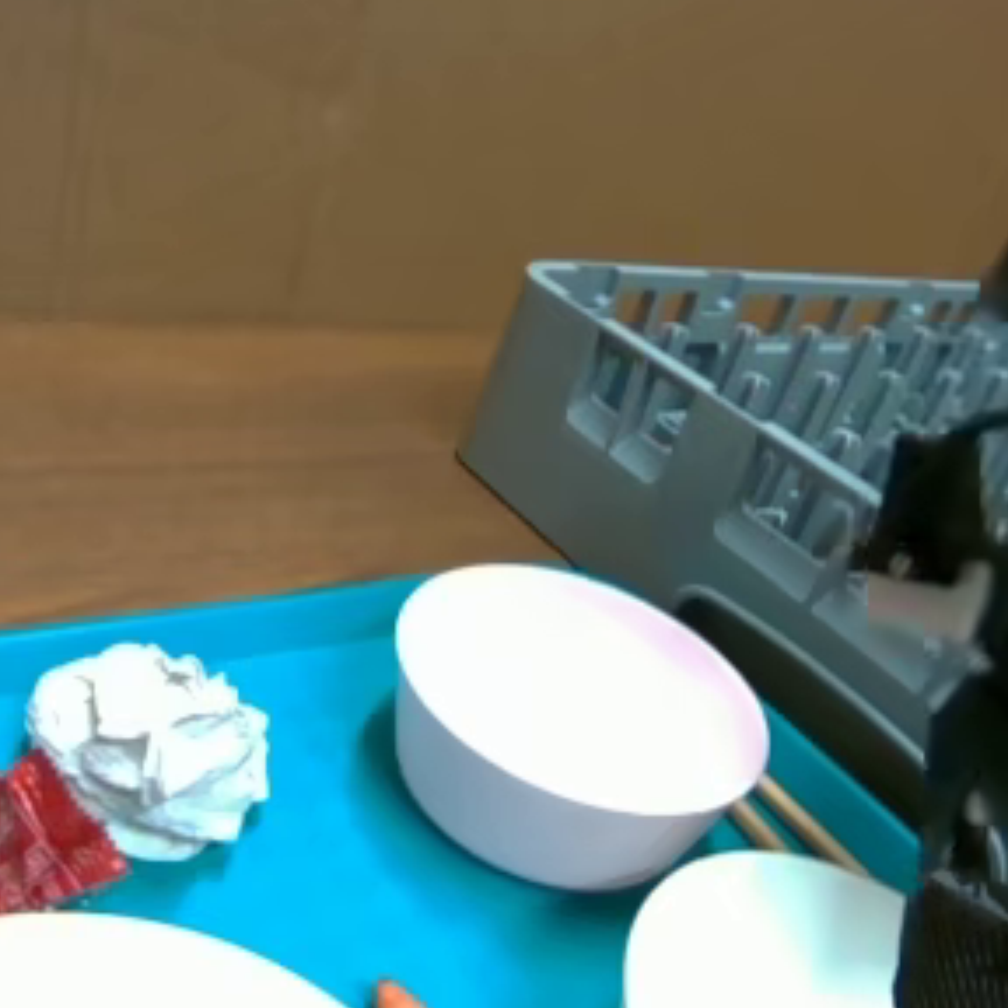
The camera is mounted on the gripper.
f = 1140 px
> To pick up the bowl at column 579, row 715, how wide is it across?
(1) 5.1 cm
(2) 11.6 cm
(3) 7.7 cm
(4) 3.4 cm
2
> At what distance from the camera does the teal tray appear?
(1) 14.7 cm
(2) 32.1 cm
2
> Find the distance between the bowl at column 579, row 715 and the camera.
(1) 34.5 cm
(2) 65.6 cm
1
